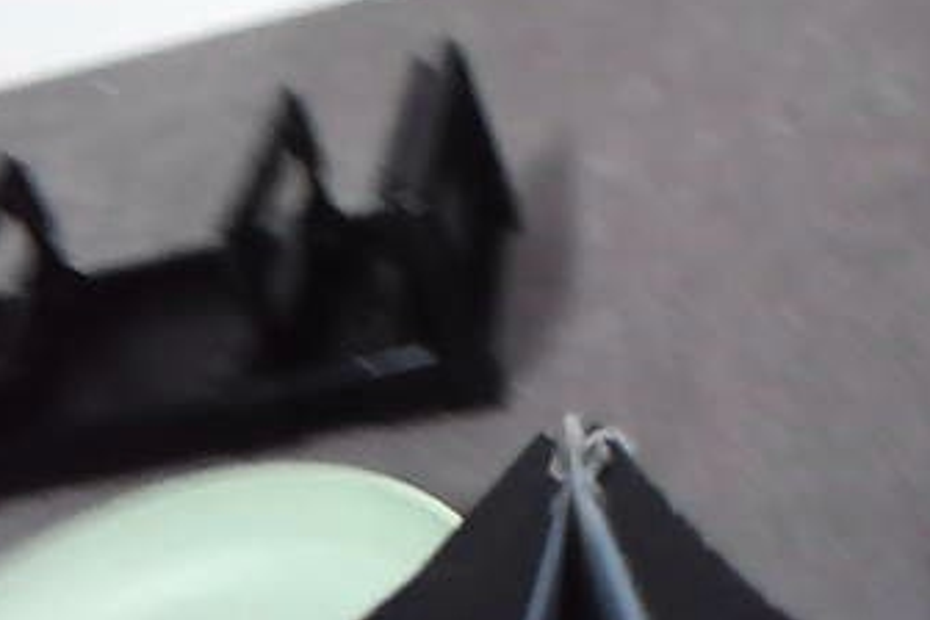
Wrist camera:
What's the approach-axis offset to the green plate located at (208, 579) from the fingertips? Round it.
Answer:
About 18 centimetres along the axis.
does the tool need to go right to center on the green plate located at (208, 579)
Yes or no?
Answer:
no
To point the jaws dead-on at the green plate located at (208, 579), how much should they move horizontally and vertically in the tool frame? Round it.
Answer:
Move 11 centimetres left and 15 centimetres down.
